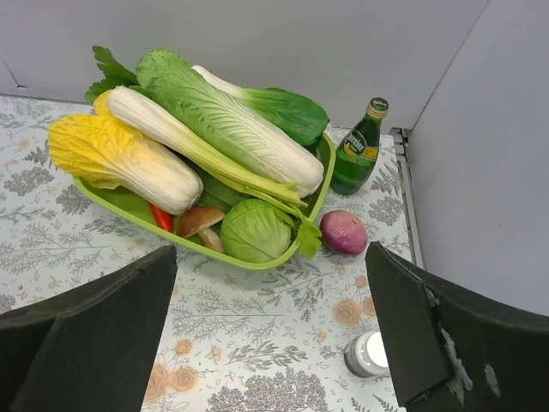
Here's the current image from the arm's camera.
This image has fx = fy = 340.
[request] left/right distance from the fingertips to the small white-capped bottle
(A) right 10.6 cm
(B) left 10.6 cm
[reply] A
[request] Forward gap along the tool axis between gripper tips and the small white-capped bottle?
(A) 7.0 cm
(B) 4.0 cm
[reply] B
